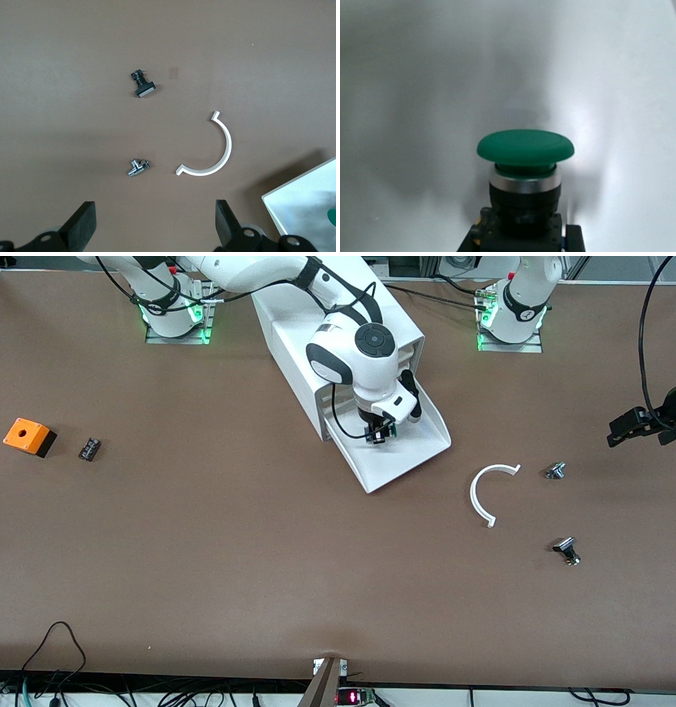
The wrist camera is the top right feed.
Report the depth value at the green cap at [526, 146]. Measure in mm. approx. 136 mm
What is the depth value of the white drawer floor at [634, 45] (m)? approx. 0.195 m
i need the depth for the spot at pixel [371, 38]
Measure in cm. approx. 20.2 cm
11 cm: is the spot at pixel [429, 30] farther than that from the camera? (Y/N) Y
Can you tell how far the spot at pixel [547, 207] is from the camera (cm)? approx. 13.6 cm
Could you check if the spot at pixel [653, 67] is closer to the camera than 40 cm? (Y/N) Y
